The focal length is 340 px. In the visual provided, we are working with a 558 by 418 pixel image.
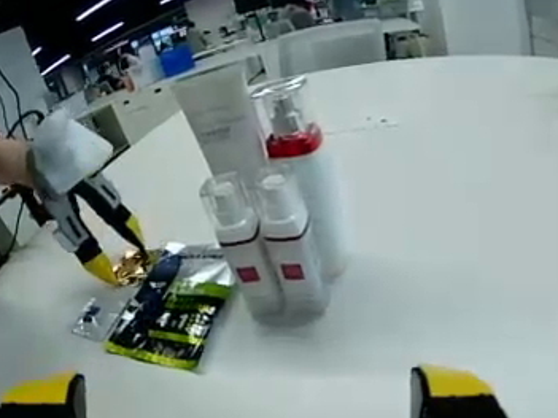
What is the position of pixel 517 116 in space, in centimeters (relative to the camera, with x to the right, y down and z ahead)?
(42.5, -16.7, 46.5)

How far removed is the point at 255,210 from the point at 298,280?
0.059 m

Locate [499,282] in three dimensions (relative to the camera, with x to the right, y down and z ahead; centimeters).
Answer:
(18.4, 5.7, 22.8)

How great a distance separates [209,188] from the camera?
0.724 feet

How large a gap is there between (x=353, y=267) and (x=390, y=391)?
0.414ft

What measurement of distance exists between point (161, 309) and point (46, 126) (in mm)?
213

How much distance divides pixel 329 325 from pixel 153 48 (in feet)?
10.528

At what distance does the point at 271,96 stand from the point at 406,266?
0.180m

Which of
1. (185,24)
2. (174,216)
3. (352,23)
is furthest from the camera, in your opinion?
(185,24)

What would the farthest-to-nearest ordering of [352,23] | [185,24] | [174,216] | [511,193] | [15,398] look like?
[185,24] > [352,23] > [174,216] > [511,193] > [15,398]

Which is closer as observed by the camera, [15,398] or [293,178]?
[15,398]

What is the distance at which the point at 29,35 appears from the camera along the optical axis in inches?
142.10

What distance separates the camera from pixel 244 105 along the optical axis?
0.767 ft

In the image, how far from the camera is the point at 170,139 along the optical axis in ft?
2.804

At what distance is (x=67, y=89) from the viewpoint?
4.589m

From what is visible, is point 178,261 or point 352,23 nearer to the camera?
point 178,261

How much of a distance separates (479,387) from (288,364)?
0.545 feet

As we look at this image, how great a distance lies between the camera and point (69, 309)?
343mm

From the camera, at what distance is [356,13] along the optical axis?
339.5 centimetres

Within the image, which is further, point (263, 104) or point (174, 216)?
point (174, 216)

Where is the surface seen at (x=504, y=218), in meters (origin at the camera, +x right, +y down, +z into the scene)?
(0.232, 0.006, 0.285)

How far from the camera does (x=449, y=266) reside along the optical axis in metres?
0.261

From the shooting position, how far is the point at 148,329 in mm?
282
